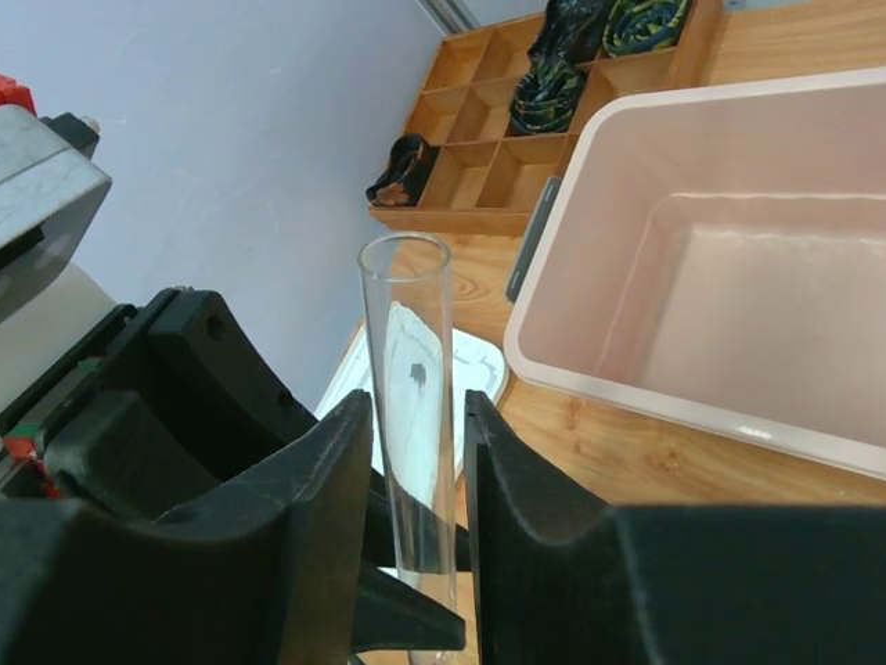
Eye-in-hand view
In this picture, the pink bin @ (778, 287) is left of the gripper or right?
right
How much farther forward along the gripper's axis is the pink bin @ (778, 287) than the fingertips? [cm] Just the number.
23.1
